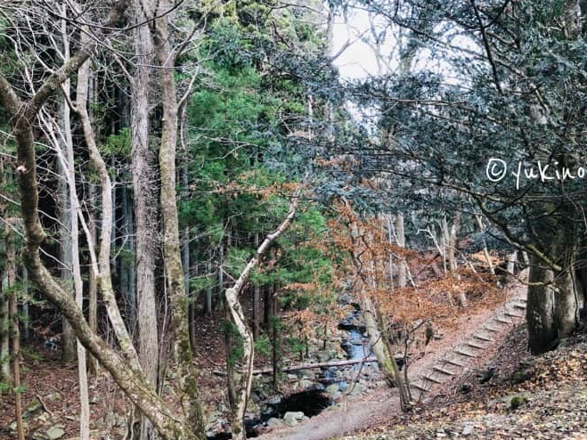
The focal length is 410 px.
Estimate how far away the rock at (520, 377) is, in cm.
573.8
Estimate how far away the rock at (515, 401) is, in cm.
455.5
